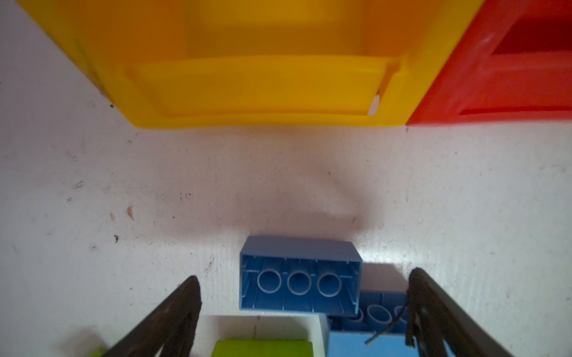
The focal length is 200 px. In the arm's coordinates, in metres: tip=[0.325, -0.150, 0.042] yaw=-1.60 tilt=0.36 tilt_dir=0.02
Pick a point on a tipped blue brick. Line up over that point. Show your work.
Tipped blue brick: at (297, 251)
Spot straight below the gripper: (286, 273)
Gap right in the image: about 0.006 m
Gap up in the image: about 0.010 m
Image right, in the arm's axes = (cos(yaw), sin(yaw)) = (cos(-1.60), sin(-1.60)) = (-0.029, -1.000)
Image up, in the arm's axes = (-sin(yaw), cos(yaw)) = (1.000, -0.029)
Move = gap right * image right + gap up * image up = 0.006 * (-0.029, -1.000) + 0.010 * (1.000, -0.029) = (0.010, -0.006) m
New position = tip + move = (0.325, -0.150) + (0.010, -0.006) = (0.335, -0.156) m
Distance to move = sqrt(0.010^2 + (-0.006)^2) = 0.012 m
Lined up already (within 0.02 m)? 0.012 < 0.02, so yes
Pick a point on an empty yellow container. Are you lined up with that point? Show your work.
Empty yellow container: at (266, 92)
Spot straight below the gripper: (286, 273)
Gap right in the image: about -0.007 m
Gap up in the image: about 0.082 m
Image right, in the arm's axes = (cos(yaw), sin(yaw)) = (cos(-1.60), sin(-1.60)) = (-0.029, -1.000)
Image up, in the arm's axes = (-sin(yaw), cos(yaw)) = (1.000, -0.029)
Move = gap right * image right + gap up * image up = -0.007 * (-0.029, -1.000) + 0.082 * (1.000, -0.029) = (0.082, 0.005) m
New position = tip + move = (0.325, -0.150) + (0.082, 0.005) = (0.407, -0.145) m
Distance to move = sqrt(0.082^2 + 0.005^2) = 0.082 m
Lined up (within 0.02 m)? 0.082 >= 0.02, so no
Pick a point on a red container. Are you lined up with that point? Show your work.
Red container: at (495, 77)
Spot straight below the gripper: (286, 273)
Gap right in the image: about 0.075 m
Gap up in the image: about 0.084 m
Image right, in the arm's axes = (cos(yaw), sin(yaw)) = (cos(-1.60), sin(-1.60)) = (-0.029, -1.000)
Image up, in the arm's axes = (-sin(yaw), cos(yaw)) = (1.000, -0.029)
Move = gap right * image right + gap up * image up = 0.075 * (-0.029, -1.000) + 0.084 * (1.000, -0.029) = (0.082, -0.077) m
New position = tip + move = (0.325, -0.150) + (0.082, -0.077) = (0.407, -0.227) m
Distance to move = sqrt(0.082^2 + (-0.077)^2) = 0.112 m
Lined up (within 0.02 m)? 0.112 >= 0.02, so no
